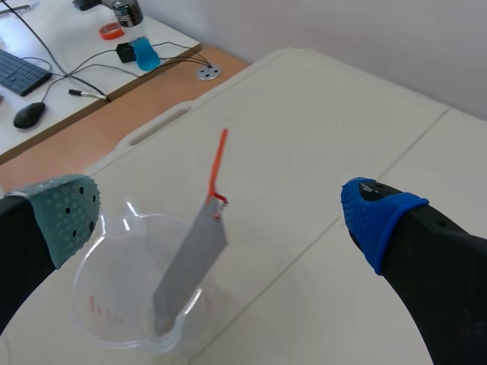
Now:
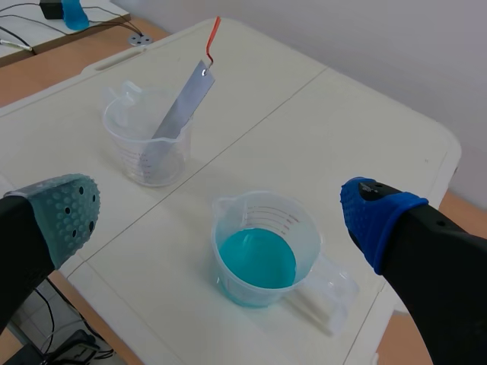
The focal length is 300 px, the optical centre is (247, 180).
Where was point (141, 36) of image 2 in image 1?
[210, 67]
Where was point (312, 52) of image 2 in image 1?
[421, 74]
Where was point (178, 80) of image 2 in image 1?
[226, 152]
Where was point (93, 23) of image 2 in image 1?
[164, 60]
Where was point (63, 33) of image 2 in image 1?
[135, 76]
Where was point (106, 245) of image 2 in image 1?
out of view
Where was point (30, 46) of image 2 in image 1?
[105, 95]
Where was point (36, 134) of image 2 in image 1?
hidden
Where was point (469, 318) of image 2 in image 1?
on the gripper
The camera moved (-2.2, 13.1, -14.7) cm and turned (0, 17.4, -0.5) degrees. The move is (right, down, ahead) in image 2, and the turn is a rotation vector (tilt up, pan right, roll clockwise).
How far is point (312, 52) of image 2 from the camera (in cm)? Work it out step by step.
In image 1: (421, 74)
Lens distortion: small
Without the rotation = (421, 74) rotated by (0, -17.4, 0.5) degrees = (315, 87)
Parallax in y = 87 − 52 = 35 px
Pixels from centre = 87 − 180 = -93 px
Depth = (focal length × move down − pixels from centre × move ahead) ÷ parallax = (300 × 13.1 − (-93) × (-14.7)) ÷ 35 = (3930 − 1367.1) ÷ 35 = 2562.9 ÷ 35 = 73.2 cm
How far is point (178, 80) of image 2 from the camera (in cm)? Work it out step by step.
In image 1: (226, 152)
Lens distortion: small
Without the rotation = (226, 152) rotated by (0, -17.4, 0.5) degrees = (130, 149)
Parallax in y = 149 − 80 = 69 px
Pixels from centre = 149 − 180 = -31 px
Depth = (focal length × move down − pixels from centre × move ahead) ÷ parallax = (300 × 13.1 − (-31) × (-14.7)) ÷ 69 = (3930 − 455.7) ÷ 69 = 3474.3 ÷ 69 = 50.4 cm
